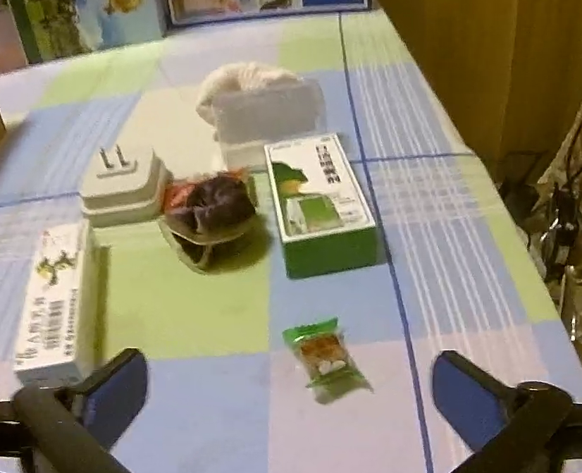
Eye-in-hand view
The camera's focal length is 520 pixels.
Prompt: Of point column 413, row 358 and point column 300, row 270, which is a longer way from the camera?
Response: point column 300, row 270

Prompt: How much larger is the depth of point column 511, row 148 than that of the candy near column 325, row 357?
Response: 69.0 cm

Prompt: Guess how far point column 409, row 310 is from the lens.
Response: 29.2 cm

